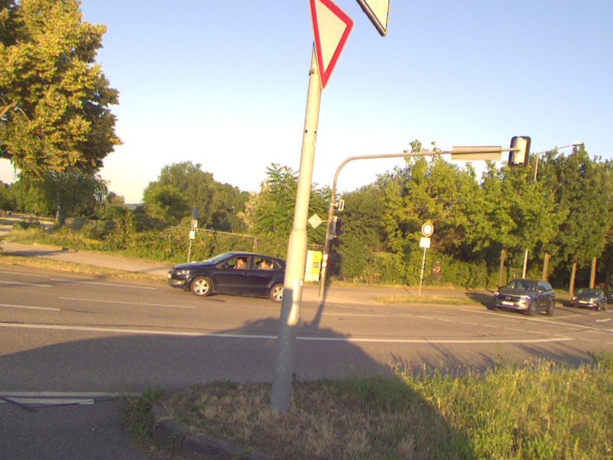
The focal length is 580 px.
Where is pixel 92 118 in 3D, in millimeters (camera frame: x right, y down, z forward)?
(-8052, -4020, 22051)

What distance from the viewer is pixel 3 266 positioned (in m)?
18.2

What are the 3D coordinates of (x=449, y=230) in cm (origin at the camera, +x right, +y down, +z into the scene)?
(905, 7, 3645)

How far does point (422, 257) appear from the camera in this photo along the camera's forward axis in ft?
112

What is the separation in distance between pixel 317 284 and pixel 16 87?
14.6 metres

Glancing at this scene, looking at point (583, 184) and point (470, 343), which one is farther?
point (583, 184)

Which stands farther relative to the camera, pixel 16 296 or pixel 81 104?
pixel 81 104

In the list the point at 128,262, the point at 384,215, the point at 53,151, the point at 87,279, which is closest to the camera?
the point at 87,279

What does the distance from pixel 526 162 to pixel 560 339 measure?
18.9 feet

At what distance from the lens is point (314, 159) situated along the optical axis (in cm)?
488

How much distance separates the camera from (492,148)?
19.2 meters

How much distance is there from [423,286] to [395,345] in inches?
1037

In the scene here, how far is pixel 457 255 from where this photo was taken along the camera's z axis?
41.0 metres

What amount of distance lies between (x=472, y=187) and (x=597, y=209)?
40.9ft

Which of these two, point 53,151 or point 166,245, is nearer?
point 53,151

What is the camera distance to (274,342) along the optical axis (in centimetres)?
981

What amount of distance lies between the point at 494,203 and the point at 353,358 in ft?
90.3

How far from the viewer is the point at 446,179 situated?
3228cm

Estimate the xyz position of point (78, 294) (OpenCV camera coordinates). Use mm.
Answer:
(-5411, 1473, 13714)

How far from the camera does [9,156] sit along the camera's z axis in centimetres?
2304

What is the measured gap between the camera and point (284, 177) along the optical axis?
33075 millimetres

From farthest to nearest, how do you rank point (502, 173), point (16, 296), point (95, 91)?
point (502, 173)
point (95, 91)
point (16, 296)

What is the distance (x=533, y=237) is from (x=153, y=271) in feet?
78.0
